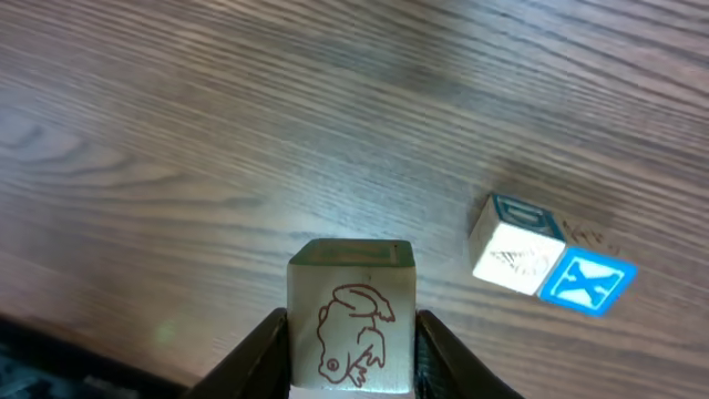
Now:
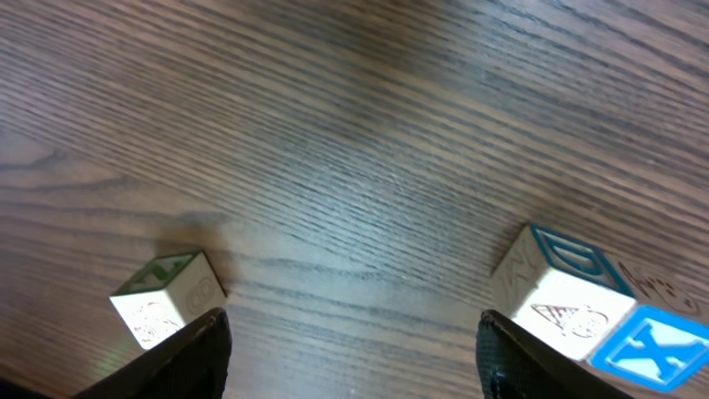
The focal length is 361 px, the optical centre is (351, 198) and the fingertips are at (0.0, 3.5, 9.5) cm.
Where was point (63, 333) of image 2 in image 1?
[130, 305]
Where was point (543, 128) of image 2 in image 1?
[495, 119]
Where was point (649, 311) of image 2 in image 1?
[576, 252]
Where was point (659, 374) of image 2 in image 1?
[591, 300]
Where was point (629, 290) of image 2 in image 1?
[562, 237]
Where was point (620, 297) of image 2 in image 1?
[555, 242]
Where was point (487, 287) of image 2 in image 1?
[466, 247]
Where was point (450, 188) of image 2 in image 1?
[430, 170]
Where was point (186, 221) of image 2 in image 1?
[228, 206]
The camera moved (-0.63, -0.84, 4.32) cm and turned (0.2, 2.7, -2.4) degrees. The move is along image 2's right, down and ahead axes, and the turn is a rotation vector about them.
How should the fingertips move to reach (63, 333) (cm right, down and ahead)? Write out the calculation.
Same point in image 1: (130, 305)
Lens distortion: small
Corrected for the turn = (130, 305) rotated by (-0.2, -2.7, 2.4) degrees = (101, 300)
Disparity in x = 101 − 63 = 38 px
Pixels from centre = 101 − 351 = -250 px
Depth = (focal length × move right − pixels from centre × move ahead) ÷ disparity = (361 × (-0.63) − (-250) × 4.32) ÷ 38 = (-227.43 − (-1080)) ÷ 38 = 852.57 ÷ 38 = 22.4 cm
Right of the camera ≈ -18.1 cm
Down from the camera ≈ 8.5 cm
Offset = (right, down, depth) − fingertips = (-18.1, 8.5, 22.4) − (0.0, 3.5, 9.5) = (-18.1, 5.0, 12.9) cm
Would the fingertips close on that exact spot? no
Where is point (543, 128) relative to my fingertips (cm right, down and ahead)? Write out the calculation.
Same point in image 1: (495, 119)
Lens distortion: small
Corrected for the turn = (495, 119) rotated by (-0.2, -2.7, 2.4) degrees = (479, 127)
Disparity in x = 479 − 543 = -64 px
Pixels from centre = 479 − 351 = 128 px
Depth = (focal length × move right − pixels from centre × move ahead) ÷ disparity = (361 × (-0.63) − 128 × 4.32) ÷ (-64) = (-227.43 − 552.96) ÷ (-64) = -780.39 ÷ (-64) = 12.2 cm
Right of the camera = (x − centre x) × depth ÷ focal length = (543 − 351) × 12.2 ÷ 361 = 6.5 cm
Down from the camera = (y − centre y) × depth ÷ focal length = (128 − 198) × 12.2 ÷ 361 = -2.4 cm
Offset = (right, down, depth) − fingertips = (6.5, -2.4, 12.2) − (0.0, 3.5, 9.5) = (6.5, -5.9, 2.7) cm
Would the fingertips close on that exact spot? no
